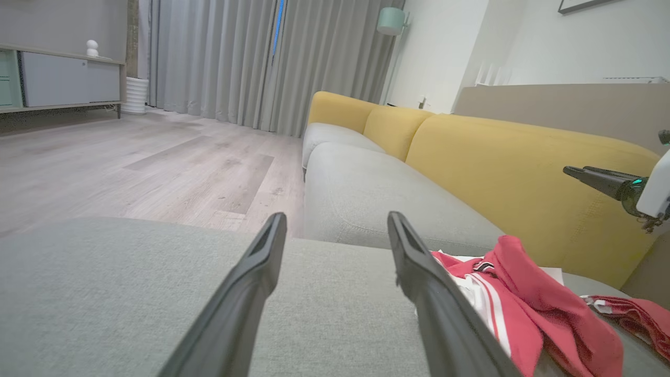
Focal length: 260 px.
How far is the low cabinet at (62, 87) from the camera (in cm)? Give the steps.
True size ≈ 35.2 cm
Edge pixels: (62, 53), (62, 107)
Size in the image = 107 − 53 = 54 px
Depth = focal length × true size ÷ size in the image = 260 × 35.2 ÷ 54 = 169.5 cm
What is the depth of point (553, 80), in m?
1.357
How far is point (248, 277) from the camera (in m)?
0.072
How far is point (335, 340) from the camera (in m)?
0.227
